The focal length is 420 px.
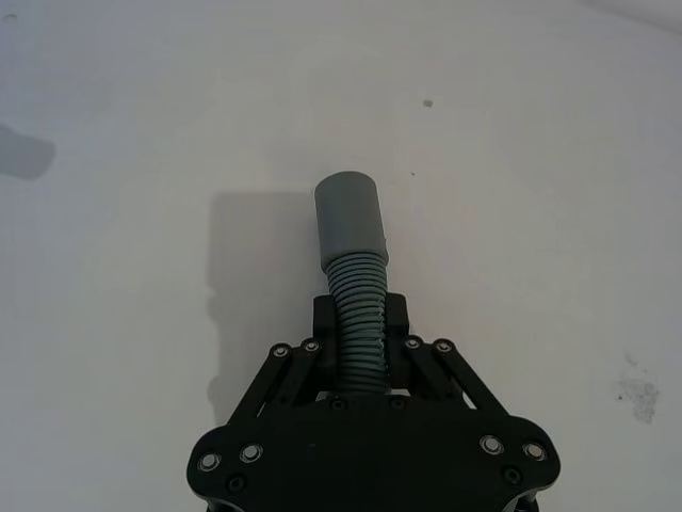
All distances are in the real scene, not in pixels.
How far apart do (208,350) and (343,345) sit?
5.2 cm

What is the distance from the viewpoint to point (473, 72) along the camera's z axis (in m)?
0.238

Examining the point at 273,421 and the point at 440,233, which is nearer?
the point at 273,421

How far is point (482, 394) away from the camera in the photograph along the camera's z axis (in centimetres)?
13.4

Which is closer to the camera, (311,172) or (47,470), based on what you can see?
(47,470)

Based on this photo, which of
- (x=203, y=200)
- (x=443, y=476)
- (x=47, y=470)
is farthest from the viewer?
(x=203, y=200)

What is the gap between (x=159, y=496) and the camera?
0.460 ft

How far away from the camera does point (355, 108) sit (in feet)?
0.717

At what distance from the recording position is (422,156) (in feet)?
0.683

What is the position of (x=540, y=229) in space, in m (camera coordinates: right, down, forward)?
(0.095, -0.012, 0.200)

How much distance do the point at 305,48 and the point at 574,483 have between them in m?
0.246

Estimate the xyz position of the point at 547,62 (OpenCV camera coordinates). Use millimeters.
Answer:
(122, -115, 247)

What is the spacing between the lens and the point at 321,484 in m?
0.095

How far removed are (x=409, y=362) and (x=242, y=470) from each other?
0.233ft

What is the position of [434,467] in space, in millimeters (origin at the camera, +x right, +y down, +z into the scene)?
(21, 49, 96)

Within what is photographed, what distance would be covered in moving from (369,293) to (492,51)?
177 millimetres

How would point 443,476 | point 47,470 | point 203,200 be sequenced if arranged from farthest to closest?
1. point 203,200
2. point 47,470
3. point 443,476

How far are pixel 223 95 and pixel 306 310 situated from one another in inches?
4.85

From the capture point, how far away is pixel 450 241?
0.193m

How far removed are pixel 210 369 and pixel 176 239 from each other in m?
0.058

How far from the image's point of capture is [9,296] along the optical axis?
0.537ft

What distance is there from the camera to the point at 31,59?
8.55 inches

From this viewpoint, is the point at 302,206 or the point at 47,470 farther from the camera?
the point at 302,206
